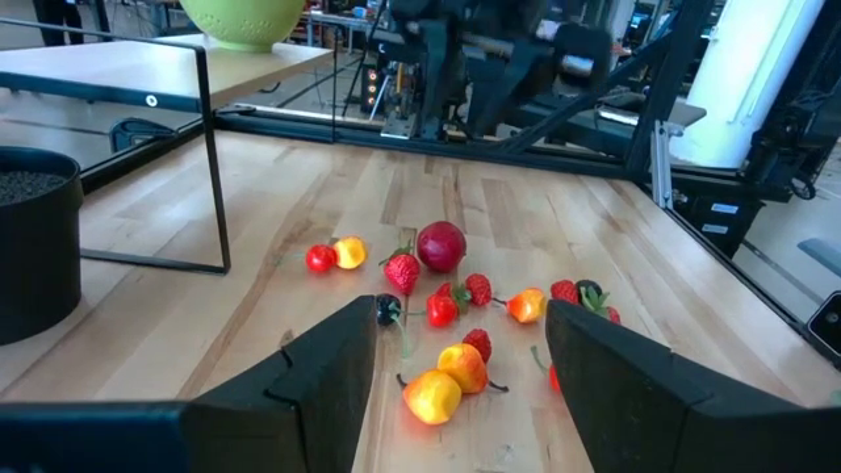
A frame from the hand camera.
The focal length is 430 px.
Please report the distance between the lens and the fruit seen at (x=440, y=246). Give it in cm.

The fruit seen at (x=440, y=246) sits about 40.1 centimeters away.

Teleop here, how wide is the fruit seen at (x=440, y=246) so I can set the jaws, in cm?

About 4.7 centimeters across.

